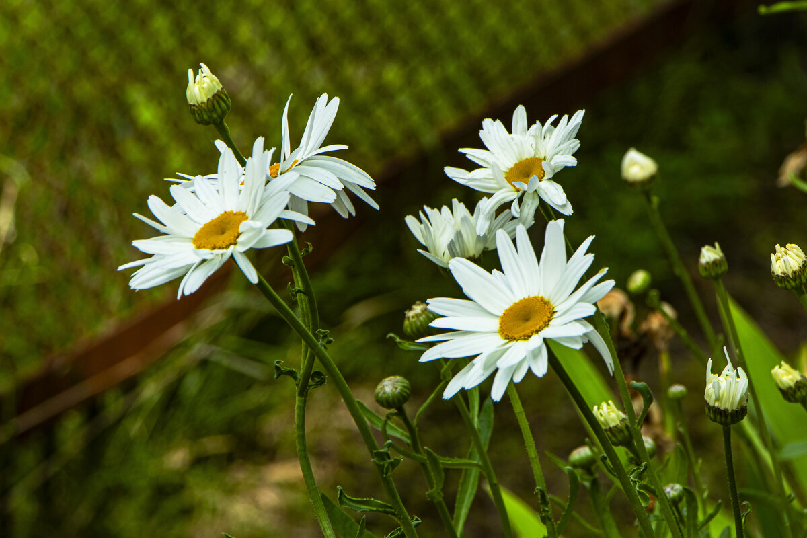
how far away is the daisy bud located at x=726, y=393 from the camera in this shot
[A] 11.7 centimetres
[B] 41.3 centimetres
[C] 77.6 centimetres
[D] 22.0 centimetres
Answer: [B] 41.3 centimetres
Would the small round bud located at x=206, y=97 make it through a 3 centimetres-wide passage?
[A] Yes
[B] No
Answer: [A] Yes
What's the daisy bud located at x=726, y=393's width?
Answer: 1.6 centimetres.
Along its longest axis, how long is the yellow pollen disc located at x=525, y=318?
Answer: 2.1 centimetres.
The length of the daisy bud located at x=726, y=393 is what?
[A] 2.8 centimetres
[B] 1.6 centimetres
Answer: [A] 2.8 centimetres
How wide is the drooping daisy located at x=516, y=311 where the fingers would close on it?
[A] 11.2 centimetres
[B] 7.0 centimetres
[C] 4.3 centimetres
Answer: [B] 7.0 centimetres
Roughly how long would you say the small round bud located at x=206, y=97 is?
Answer: 2.4 centimetres.
